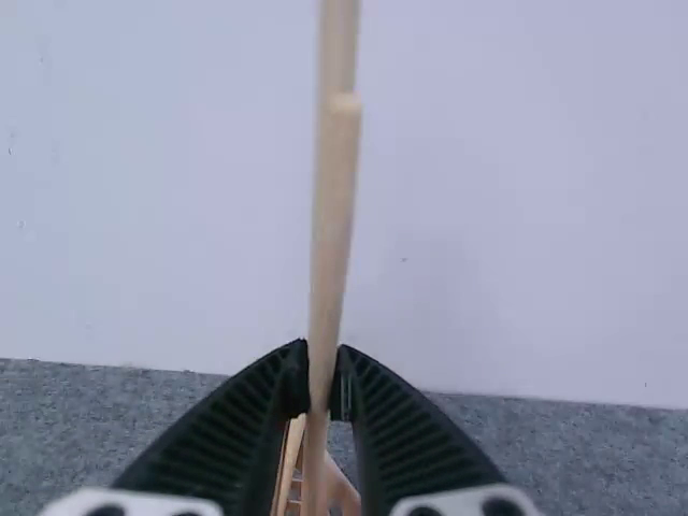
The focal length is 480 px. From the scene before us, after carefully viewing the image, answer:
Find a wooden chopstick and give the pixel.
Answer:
(333, 214)

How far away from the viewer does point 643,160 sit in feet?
1.04

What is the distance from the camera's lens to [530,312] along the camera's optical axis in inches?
15.09

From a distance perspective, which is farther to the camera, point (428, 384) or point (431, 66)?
point (428, 384)

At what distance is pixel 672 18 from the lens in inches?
10.45

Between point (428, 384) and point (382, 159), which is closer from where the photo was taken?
point (382, 159)

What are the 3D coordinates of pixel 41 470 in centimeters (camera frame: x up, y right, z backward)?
(-13.7, -20.3, -31.4)

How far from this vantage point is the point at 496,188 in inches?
12.73

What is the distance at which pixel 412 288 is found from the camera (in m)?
0.37

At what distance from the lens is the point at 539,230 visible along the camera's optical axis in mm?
343

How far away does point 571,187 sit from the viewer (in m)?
0.33

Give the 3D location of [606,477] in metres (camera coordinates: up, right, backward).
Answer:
(-0.164, 0.189, -0.364)

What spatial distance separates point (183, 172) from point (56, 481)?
21.4cm

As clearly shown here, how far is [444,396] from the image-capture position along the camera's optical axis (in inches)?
16.11

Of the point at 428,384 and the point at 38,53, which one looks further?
the point at 428,384

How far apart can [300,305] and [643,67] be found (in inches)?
10.79

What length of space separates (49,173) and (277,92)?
6.33 inches

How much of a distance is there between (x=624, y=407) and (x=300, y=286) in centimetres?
30.2
